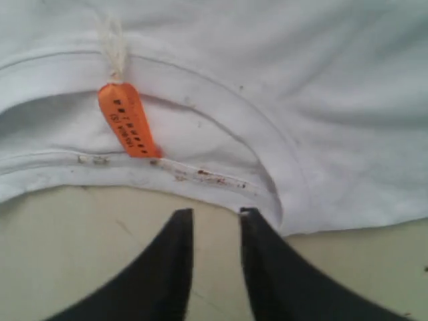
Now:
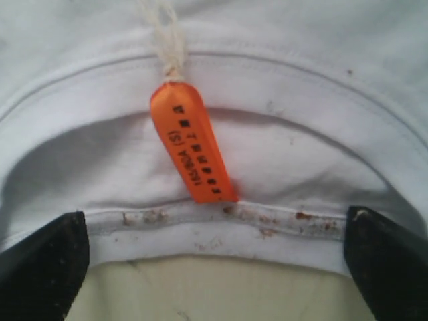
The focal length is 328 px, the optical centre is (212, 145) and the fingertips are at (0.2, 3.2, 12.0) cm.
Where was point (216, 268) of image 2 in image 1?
[144, 196]
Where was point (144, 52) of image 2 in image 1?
[98, 50]
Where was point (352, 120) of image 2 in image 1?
[240, 118]
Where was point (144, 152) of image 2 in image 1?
[95, 116]
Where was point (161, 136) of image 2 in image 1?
[105, 116]
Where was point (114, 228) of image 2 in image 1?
[71, 163]
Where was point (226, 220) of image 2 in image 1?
[152, 168]
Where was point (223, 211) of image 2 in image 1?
[150, 163]
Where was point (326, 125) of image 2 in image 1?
[222, 118]
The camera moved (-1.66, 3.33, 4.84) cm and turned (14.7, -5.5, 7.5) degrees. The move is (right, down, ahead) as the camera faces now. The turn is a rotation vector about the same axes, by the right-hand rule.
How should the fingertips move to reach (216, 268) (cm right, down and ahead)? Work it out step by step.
Match in image 1: (144, 196)
Lens distortion: small
Without the rotation = (144, 196) rotated by (-14.7, 5.5, -7.5) degrees = (186, 293)
Parallax in x = 186 - 216 = -30 px
Pixels from centre = 186 - 212 = -26 px
Depth = (focal length · move right - pixels from centre · move ahead) / parallax = (328 · (-1.66) - (-26) · 4.84) / (-30) = (-544.48 - (-125.84)) / (-30) = -418.64 / (-30) = 14.0 cm
Right of the camera = (x - centre x) · depth / focal length = (216 - 212) · 14.0 / 328 = 0.2 cm
Down from the camera = (y - centre y) · depth / focal length = (268 - 145) · 14.0 / 328 = 5.2 cm
Offset = (right, down, depth) - fingertips = (0.2, 5.2, 14.0) - (0.2, 3.2, 12.0) = (0.0, 2.0, 2.0) cm
Is that point where the fingertips would close? no
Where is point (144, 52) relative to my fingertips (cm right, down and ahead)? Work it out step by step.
Match in image 1: (98, 50)
Lens distortion: small
Without the rotation = (98, 50) rotated by (-14.7, 5.5, -7.5) degrees = (130, 150)
Parallax in y = 150 - 52 = 98 px
Pixels from centre = 150 - 145 = 5 px
Depth = (focal length · move down - pixels from centre · move ahead) / parallax = (328 · 3.33 - 5 · 4.84) / 98 = (1092.24 - 24.2) / 98 = 1068.04 / 98 = 10.9 cm
Right of the camera = (x - centre x) · depth / focal length = (144 - 212) · 10.9 / 328 = -2.3 cm
Down from the camera = (y - centre y) · depth / focal length = (52 - 145) · 10.9 / 328 = -3.1 cm
Offset = (right, down, depth) - fingertips = (-2.3, -3.1, 10.9) - (0.2, 3.2, 12.0) = (-2.5, -6.3, -1.1) cm
Is that point where the fingertips would close? no
